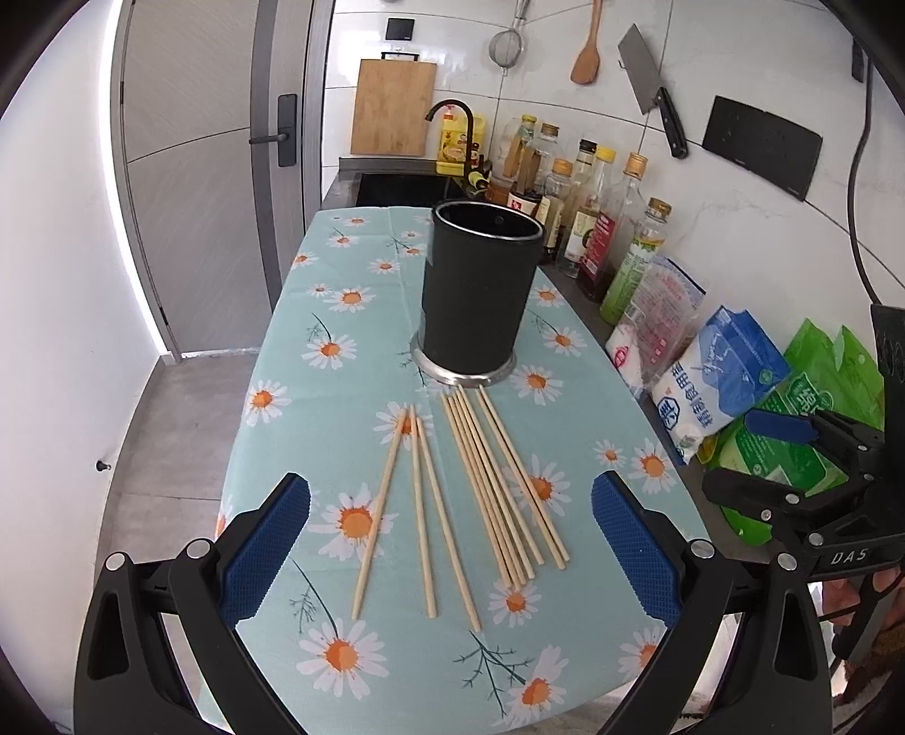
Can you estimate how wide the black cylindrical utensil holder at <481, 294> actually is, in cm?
10.0
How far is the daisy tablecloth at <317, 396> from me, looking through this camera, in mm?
329
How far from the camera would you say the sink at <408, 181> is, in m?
1.048
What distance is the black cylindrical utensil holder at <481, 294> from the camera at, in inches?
11.7
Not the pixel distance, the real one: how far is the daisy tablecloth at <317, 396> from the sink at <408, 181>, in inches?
39.2
